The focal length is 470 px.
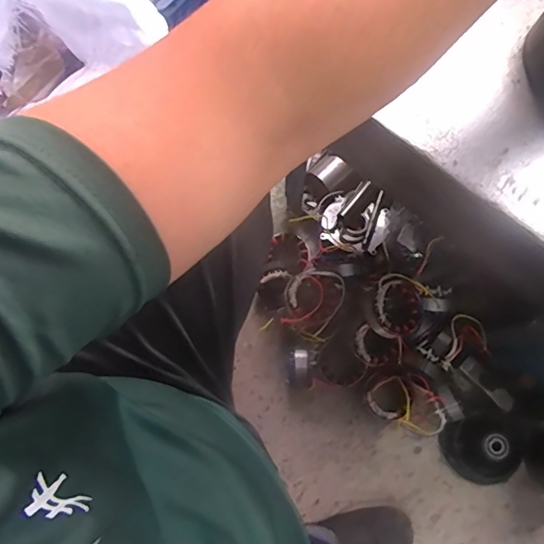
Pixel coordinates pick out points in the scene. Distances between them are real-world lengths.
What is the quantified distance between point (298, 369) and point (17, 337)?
0.654 m

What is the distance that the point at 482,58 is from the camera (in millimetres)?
520

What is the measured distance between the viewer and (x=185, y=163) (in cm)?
19.9

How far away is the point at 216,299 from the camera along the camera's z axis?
1.650 feet

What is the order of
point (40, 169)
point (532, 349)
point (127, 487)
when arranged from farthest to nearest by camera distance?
point (532, 349)
point (127, 487)
point (40, 169)

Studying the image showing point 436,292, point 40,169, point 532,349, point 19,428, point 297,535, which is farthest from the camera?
point 436,292

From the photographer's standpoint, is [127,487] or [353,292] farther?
[353,292]

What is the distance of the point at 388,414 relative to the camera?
835 millimetres

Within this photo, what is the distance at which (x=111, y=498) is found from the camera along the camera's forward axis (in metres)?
0.274

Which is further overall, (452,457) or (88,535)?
(452,457)

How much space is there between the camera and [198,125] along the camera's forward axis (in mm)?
194

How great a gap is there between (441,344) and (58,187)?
2.346 feet

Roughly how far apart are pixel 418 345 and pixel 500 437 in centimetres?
21.2

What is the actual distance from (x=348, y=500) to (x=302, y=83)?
825mm

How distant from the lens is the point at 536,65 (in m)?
0.500

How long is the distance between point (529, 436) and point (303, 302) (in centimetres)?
44.5

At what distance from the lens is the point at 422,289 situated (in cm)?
76.6

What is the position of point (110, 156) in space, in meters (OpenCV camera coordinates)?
(-0.065, -0.046, 0.189)

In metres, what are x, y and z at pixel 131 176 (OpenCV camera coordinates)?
(-0.057, -0.039, 0.191)

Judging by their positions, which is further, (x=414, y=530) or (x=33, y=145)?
(x=414, y=530)

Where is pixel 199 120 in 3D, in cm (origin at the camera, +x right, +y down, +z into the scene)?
(-3.0, -6.3, 19.4)

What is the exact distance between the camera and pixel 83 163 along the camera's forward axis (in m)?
0.186

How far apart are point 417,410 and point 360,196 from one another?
0.410 m
